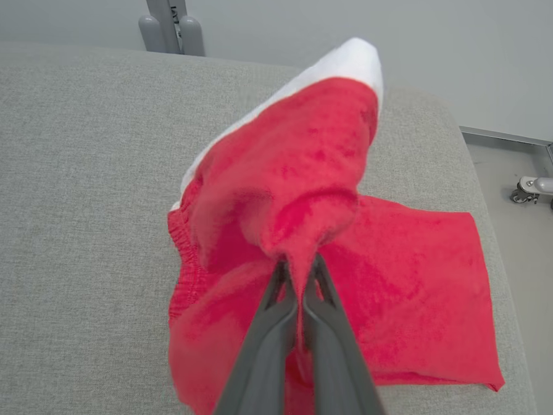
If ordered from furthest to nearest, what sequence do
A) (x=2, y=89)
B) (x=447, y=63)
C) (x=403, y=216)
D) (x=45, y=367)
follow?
(x=447, y=63) > (x=2, y=89) > (x=403, y=216) > (x=45, y=367)

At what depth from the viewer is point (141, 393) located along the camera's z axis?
20.5 centimetres

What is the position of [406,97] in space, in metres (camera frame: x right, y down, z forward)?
(0.163, -0.139, 0.369)

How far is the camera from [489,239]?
0.893ft

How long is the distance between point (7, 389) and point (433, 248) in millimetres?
322

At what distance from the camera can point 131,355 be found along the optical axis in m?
0.212

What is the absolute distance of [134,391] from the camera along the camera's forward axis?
0.204 meters

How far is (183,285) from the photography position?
220 mm

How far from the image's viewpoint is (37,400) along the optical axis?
0.646ft

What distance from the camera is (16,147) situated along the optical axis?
0.272 metres

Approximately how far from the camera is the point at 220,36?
0.592 m

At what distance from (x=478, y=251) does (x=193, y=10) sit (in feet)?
1.938

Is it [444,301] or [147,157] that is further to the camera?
[147,157]

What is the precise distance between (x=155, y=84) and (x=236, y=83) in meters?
0.086

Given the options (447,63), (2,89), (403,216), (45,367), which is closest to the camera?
(45,367)

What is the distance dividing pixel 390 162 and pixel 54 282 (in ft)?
1.019

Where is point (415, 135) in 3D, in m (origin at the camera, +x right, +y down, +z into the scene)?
(0.159, -0.082, 0.336)

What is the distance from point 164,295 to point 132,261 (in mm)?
37

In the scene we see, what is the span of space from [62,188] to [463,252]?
34.1 centimetres

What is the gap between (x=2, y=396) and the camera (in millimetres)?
196

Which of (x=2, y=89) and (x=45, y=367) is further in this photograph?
(x=2, y=89)

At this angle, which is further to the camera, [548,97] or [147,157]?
[548,97]

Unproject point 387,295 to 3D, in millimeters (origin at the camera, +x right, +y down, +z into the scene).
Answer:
(83, 65, 220)
